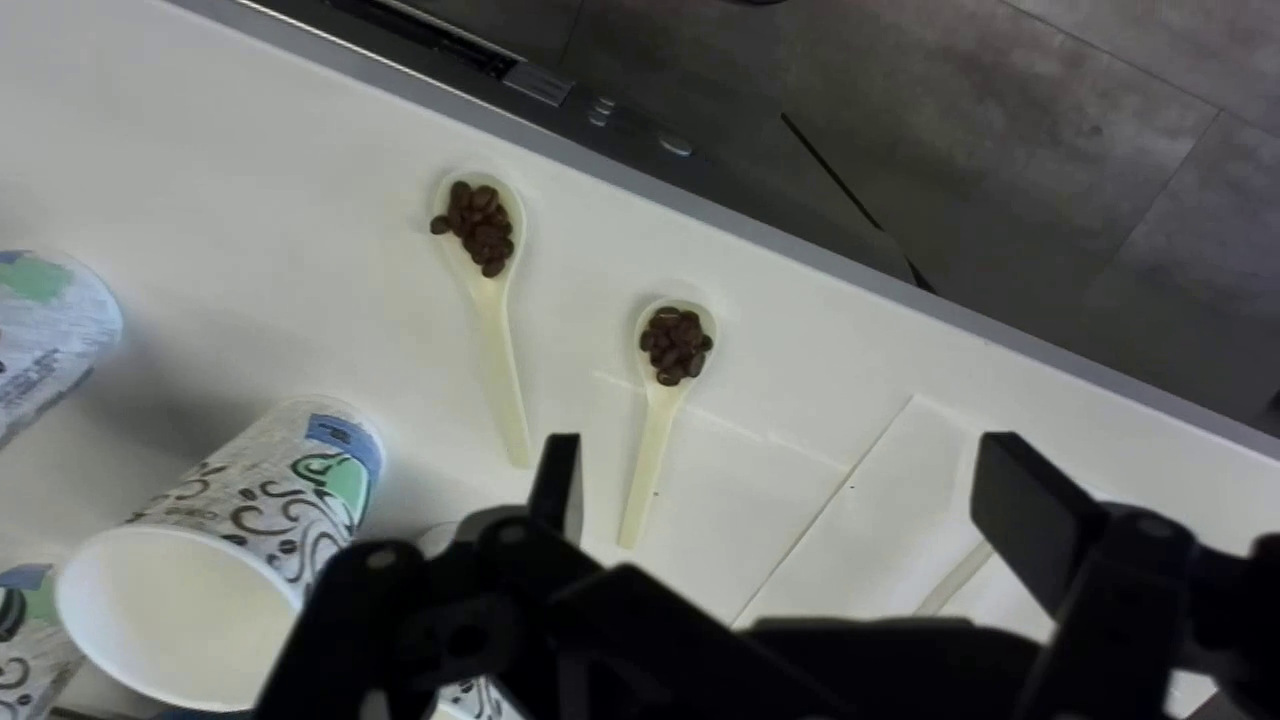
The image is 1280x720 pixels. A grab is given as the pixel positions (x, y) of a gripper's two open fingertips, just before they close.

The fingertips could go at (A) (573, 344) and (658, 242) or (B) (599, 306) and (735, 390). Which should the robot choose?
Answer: B

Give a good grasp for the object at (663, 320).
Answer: [[628, 388], [724, 290]]

